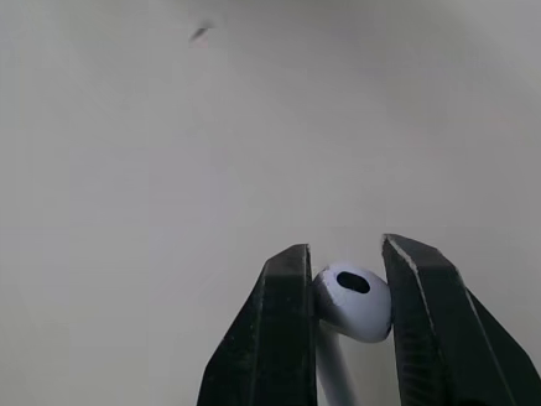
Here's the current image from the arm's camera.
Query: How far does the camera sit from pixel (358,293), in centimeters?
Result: 8.7 centimeters
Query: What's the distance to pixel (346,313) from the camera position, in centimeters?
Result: 8.5 centimeters
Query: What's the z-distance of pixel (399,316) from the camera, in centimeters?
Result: 8.2 centimeters
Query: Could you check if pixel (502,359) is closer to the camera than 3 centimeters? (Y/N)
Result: N
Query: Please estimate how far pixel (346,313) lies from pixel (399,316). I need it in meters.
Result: 0.009 meters
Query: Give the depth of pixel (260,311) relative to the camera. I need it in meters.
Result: 0.073 meters
